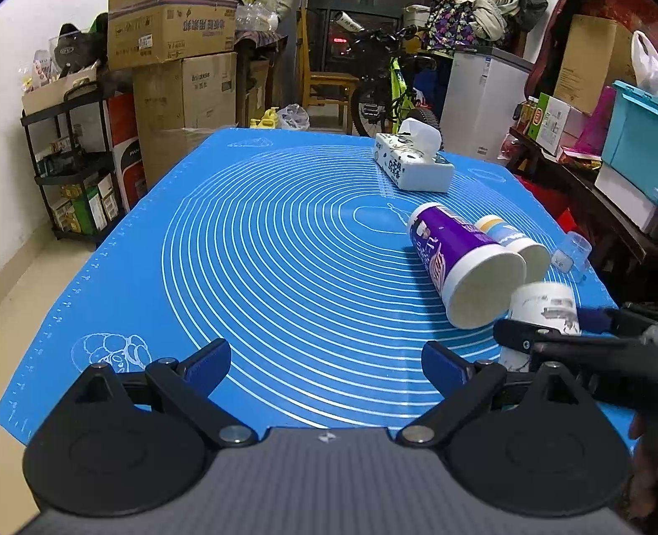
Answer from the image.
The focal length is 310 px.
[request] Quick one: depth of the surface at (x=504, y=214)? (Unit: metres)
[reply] about 0.440 m
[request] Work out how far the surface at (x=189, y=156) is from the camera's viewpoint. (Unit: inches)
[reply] about 19.1 in
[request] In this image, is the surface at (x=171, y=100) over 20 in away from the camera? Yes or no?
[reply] yes
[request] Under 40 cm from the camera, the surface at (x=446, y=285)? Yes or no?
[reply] yes
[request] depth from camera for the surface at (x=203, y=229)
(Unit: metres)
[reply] about 0.326 m
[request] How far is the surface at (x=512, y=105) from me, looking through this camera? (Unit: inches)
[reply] about 46.3 in
